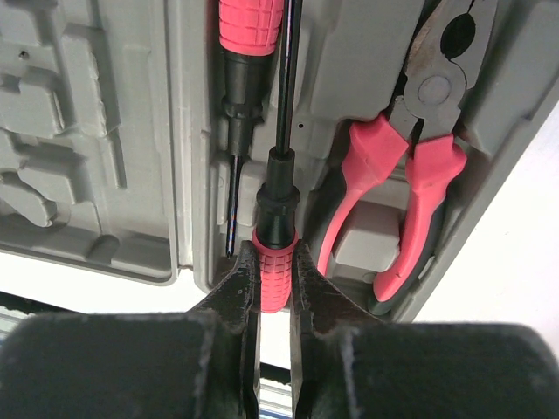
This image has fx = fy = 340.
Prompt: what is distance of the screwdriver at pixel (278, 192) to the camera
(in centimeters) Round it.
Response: 12 cm

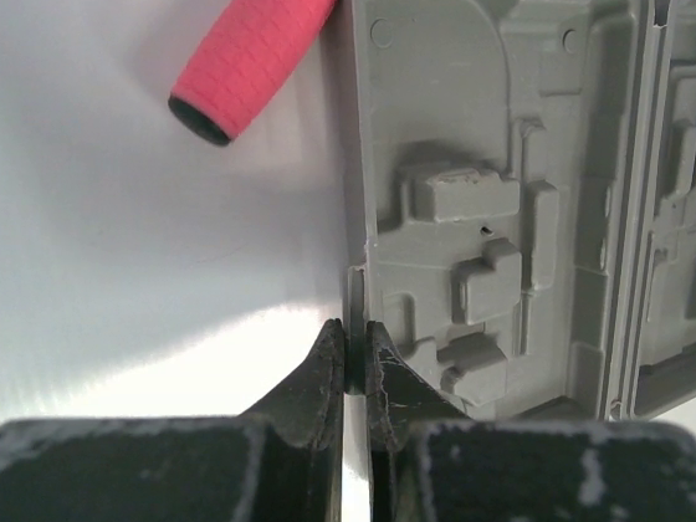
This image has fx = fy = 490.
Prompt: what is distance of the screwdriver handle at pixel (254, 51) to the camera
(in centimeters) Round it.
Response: 13 cm

